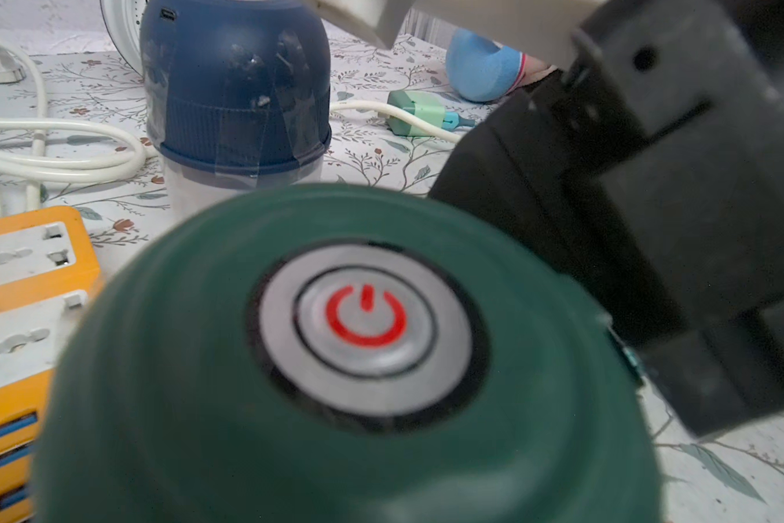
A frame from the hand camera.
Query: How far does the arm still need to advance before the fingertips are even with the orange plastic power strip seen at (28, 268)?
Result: 8.6 cm
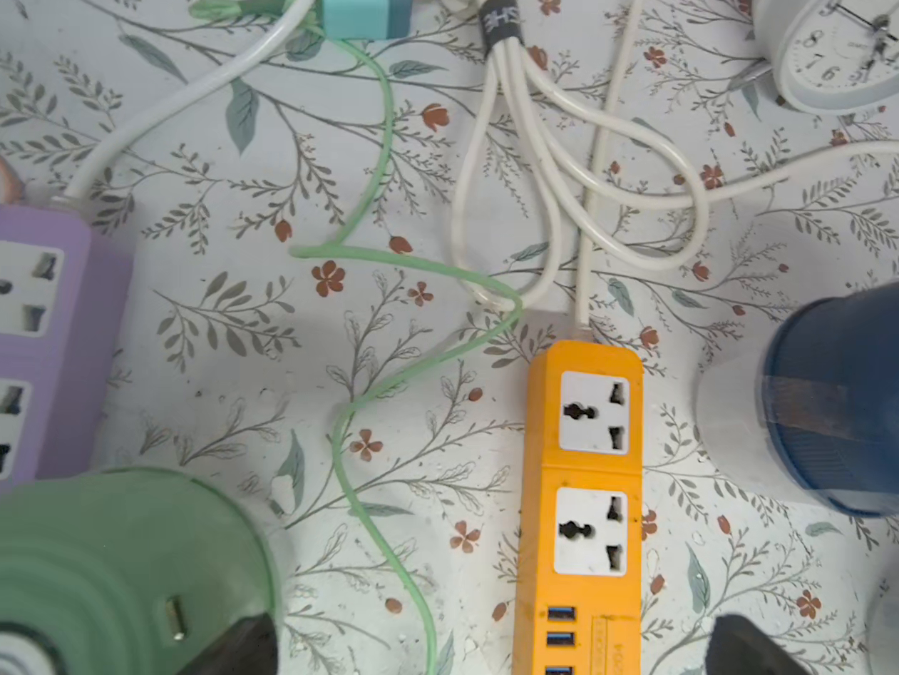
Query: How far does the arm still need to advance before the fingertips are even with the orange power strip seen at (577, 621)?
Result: 7.1 cm
